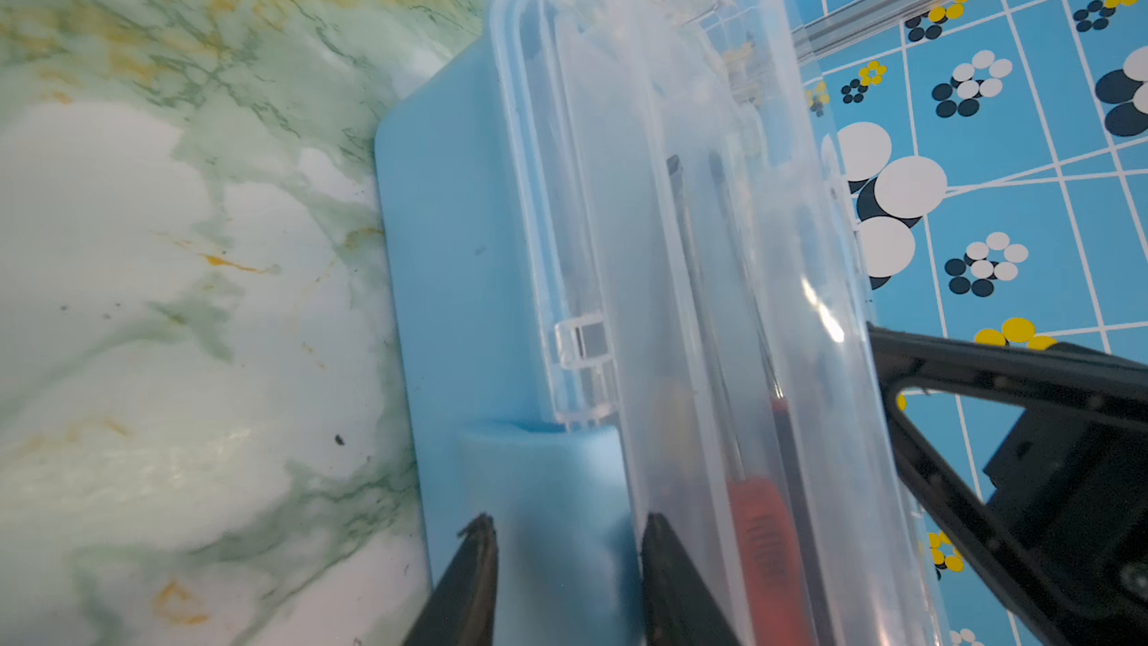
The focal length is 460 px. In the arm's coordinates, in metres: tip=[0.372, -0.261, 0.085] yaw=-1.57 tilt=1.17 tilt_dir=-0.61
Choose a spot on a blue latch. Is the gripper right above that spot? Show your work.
Blue latch: at (550, 477)
Where the gripper would land: (564, 540)
Offset right in the picture ≈ -0.006 m
Offset up in the picture ≈ 0.012 m
Picture right, in the arm's axes = (cos(yaw), sin(yaw)) = (cos(-1.57), sin(-1.57)) = (0.001, -1.000)
Picture up, in the arm's axes = (-sin(yaw), cos(yaw)) = (1.000, 0.001)
Move = offset right · picture right + offset up · picture up = -0.006 · (0.001, -1.000) + 0.012 · (1.000, 0.001) = (0.012, 0.006) m
Target = tip + move = (0.372, -0.261) + (0.012, 0.006) = (0.384, -0.255) m
Length of the move = √(0.012² + 0.006²) = 0.013 m
Lined up (within 0.02 m)? 0.013 < 0.02, so yes
